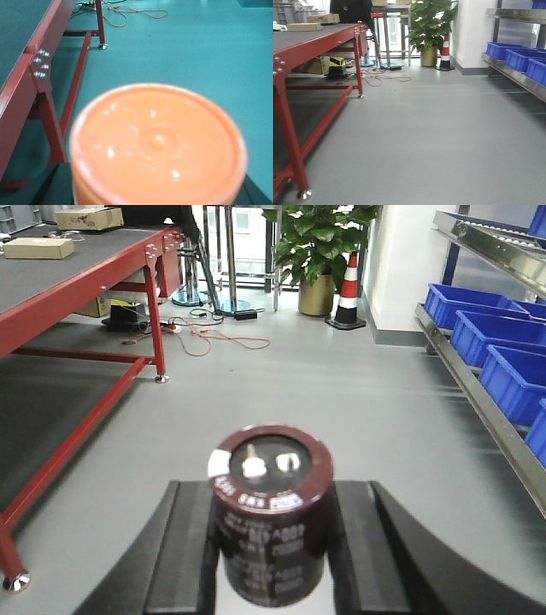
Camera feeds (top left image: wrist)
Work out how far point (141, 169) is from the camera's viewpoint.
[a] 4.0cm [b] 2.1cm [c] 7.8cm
c
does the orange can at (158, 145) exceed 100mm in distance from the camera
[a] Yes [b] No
b
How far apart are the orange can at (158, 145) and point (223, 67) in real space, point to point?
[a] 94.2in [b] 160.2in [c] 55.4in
a
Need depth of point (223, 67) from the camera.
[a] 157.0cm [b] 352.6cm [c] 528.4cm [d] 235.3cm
d
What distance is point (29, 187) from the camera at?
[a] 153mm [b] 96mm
b
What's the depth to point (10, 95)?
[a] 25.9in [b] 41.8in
a
